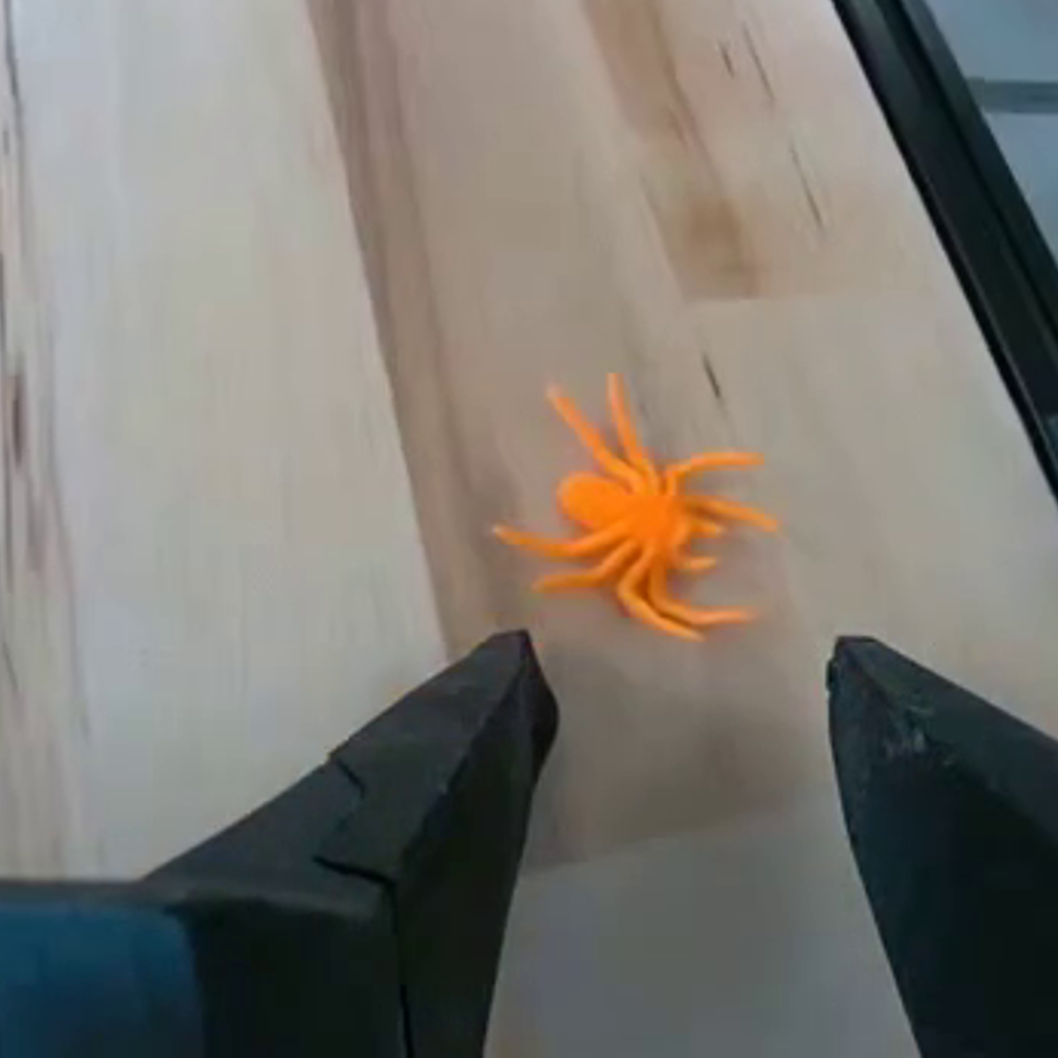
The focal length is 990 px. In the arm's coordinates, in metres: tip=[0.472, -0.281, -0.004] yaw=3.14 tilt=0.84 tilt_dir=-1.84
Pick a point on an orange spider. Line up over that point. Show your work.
Orange spider: at (640, 524)
Spot straight below the gripper: (667, 705)
Gap right in the picture ≈ -0.004 m
Gap up in the picture ≈ 0.021 m
Picture right, in the arm's axes = (cos(yaw), sin(yaw)) = (cos(3.14), sin(3.14)) = (-1.000, 0.002)
Picture up, in the arm's axes = (-sin(yaw), cos(yaw)) = (-0.002, -1.000)
Move = gap right × picture right + gap up × picture up = -0.004 × (-1.000, 0.002) + 0.021 × (-0.002, -1.000) = (0.004, -0.021) m
Target = tip + move = (0.472, -0.281) + (0.004, -0.021) = (0.476, -0.302) m
Distance to move = √(0.004² + (-0.021)²) = 0.021 m
Lined up already (within 0.02 m)? 0.021 ≥ 0.02, so no
